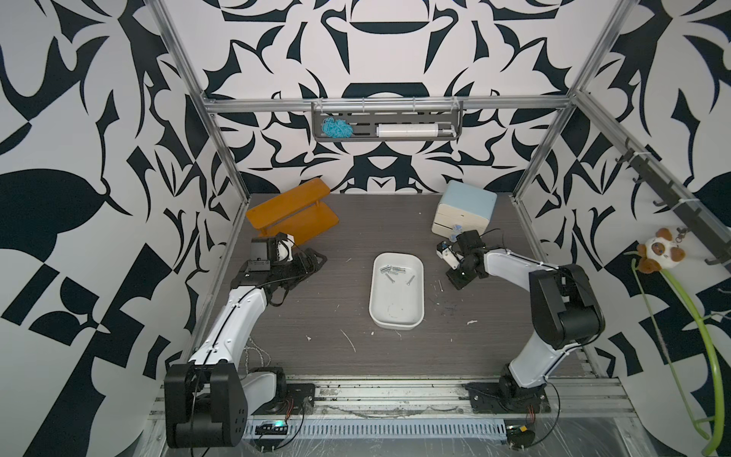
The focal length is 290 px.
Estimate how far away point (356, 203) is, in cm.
121.4
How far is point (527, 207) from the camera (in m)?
1.229
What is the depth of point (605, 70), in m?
0.827
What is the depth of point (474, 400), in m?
0.743
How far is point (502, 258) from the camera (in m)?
0.648
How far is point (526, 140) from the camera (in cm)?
106.3
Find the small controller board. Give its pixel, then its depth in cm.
(280, 427), 73.3 cm
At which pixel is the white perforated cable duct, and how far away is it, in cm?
(304, 430), 71.1 cm
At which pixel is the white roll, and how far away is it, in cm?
(383, 130), 91.6 cm
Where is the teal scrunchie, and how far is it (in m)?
(337, 128), 0.919 m
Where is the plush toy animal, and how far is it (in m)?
(659, 252), 0.612 m
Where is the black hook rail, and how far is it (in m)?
(698, 227), 0.552 m
